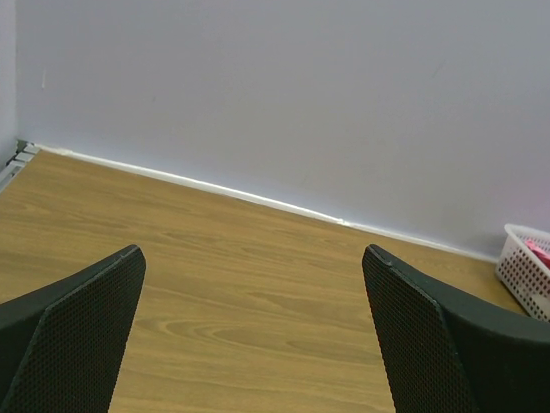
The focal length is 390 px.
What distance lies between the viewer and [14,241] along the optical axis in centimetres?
47.5

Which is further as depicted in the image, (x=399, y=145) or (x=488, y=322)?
(x=399, y=145)

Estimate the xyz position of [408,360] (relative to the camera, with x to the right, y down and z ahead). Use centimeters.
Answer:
(3.6, 4.1, 10.5)

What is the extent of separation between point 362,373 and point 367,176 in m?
0.385

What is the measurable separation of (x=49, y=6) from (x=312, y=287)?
0.570 m

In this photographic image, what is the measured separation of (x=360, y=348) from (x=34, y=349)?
508 millimetres

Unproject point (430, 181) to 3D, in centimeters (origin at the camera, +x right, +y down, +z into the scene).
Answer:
(30.9, -5.0, 78.3)

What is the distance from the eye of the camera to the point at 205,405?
0.394 metres

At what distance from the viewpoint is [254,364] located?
0.454m

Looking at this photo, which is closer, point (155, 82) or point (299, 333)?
point (299, 333)

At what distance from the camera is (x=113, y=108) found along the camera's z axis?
0.651m

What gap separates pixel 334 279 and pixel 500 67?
0.456 m

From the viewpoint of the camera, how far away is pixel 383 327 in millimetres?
127

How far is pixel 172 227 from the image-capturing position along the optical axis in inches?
23.68

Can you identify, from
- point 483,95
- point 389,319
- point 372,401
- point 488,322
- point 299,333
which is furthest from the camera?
point 483,95

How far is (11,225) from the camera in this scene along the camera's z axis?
1.615ft

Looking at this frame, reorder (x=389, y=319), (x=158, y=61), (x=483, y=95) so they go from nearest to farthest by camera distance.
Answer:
(x=389, y=319) → (x=158, y=61) → (x=483, y=95)

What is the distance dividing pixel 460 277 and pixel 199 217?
0.528m

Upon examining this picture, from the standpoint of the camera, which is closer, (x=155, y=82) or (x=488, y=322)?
(x=488, y=322)

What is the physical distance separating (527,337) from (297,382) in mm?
430

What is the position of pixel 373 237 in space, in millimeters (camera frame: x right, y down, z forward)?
(197, 62, 791)

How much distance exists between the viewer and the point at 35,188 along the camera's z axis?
565 mm

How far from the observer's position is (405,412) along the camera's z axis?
0.352 feet
